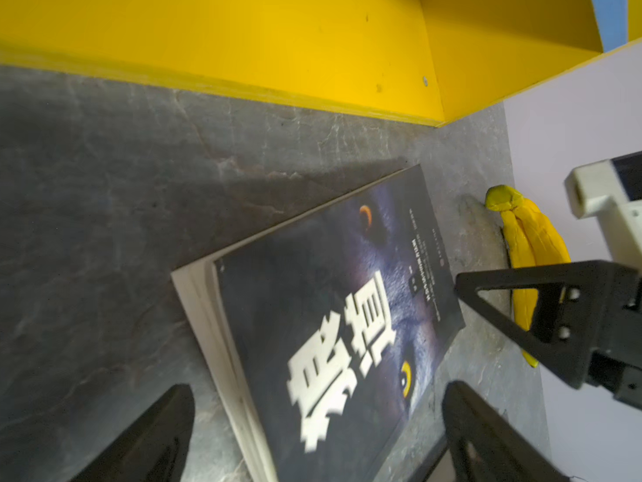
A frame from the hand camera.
Operator: Must the jaws be moved left so they line up with the yellow banana toy? True or false?
Robot: false
Operator: How much farther forward along the gripper's axis is the yellow banana toy than the fingertips? Round it.
Robot: about 28 cm
Operator: In 3D, how far are the fingertips from the black book? Round it.
Robot: about 5 cm
